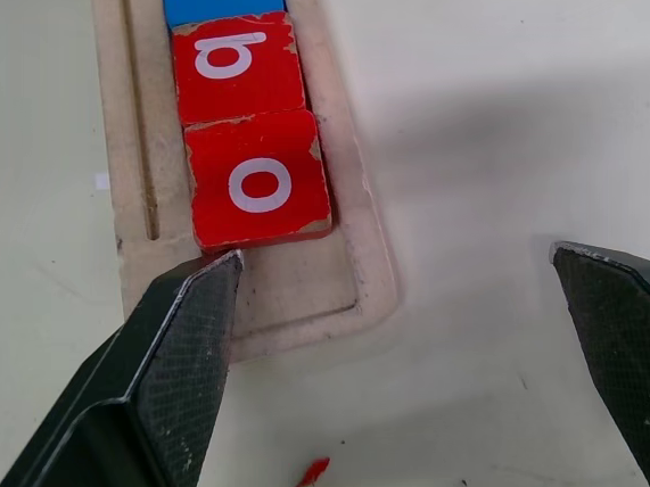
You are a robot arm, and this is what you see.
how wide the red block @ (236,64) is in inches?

1.2 inches

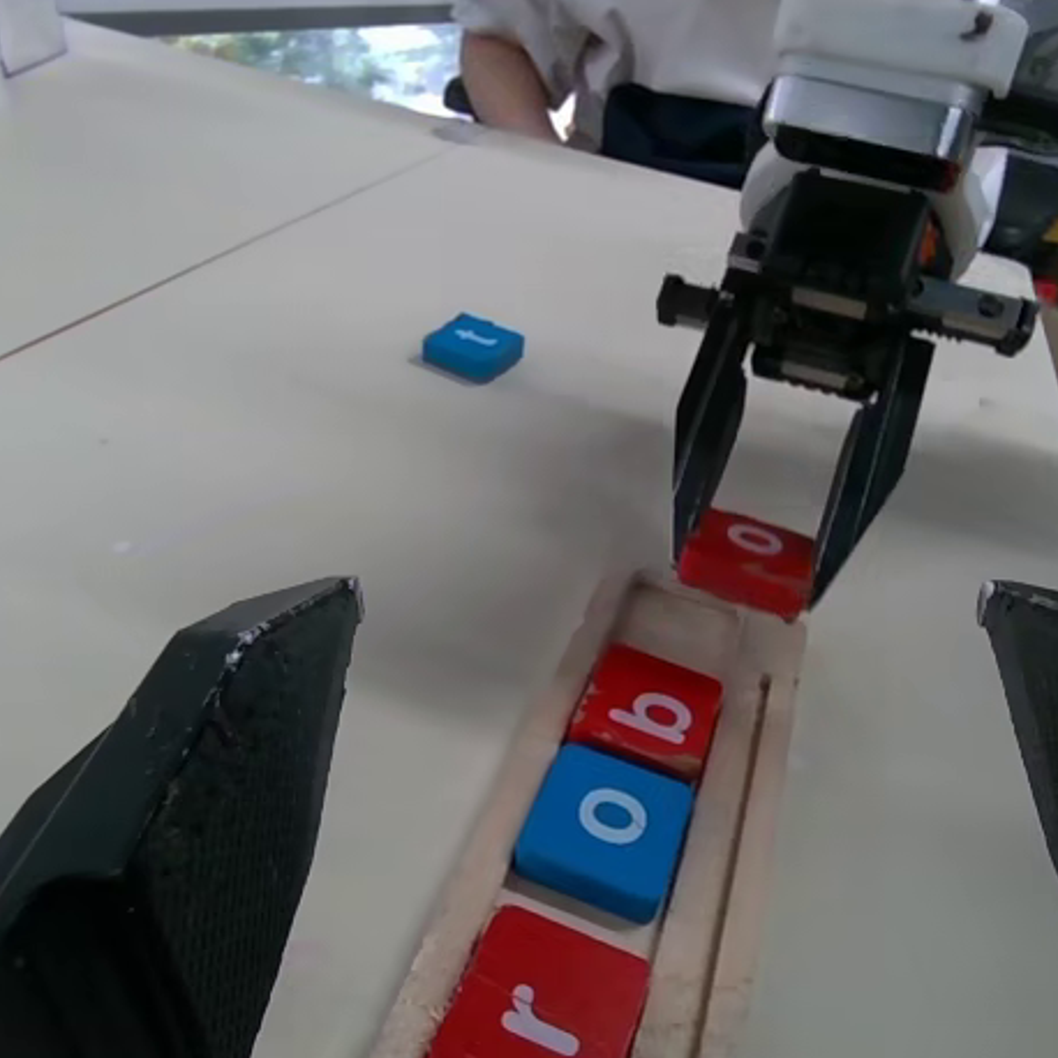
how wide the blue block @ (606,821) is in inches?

1.3 inches

